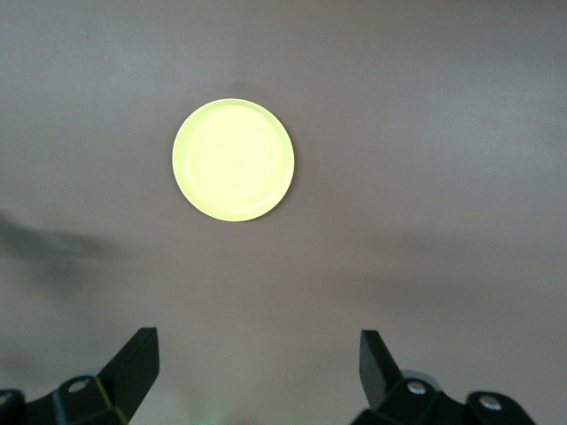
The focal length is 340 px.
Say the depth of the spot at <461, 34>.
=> ~49.8 cm.
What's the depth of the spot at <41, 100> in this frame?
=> ~52.2 cm.
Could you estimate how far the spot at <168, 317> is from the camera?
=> ~59.0 cm.
